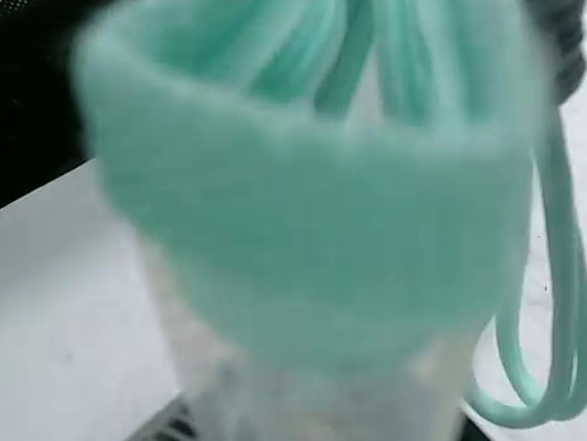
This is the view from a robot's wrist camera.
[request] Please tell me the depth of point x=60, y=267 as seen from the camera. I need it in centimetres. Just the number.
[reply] 41
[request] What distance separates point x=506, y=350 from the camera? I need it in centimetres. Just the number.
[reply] 27
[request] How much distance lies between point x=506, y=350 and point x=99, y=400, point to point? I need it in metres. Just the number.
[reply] 0.22
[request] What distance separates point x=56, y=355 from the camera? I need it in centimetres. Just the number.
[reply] 35
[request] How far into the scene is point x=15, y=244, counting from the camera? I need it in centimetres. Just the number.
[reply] 44
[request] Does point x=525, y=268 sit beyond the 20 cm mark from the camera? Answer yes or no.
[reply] yes
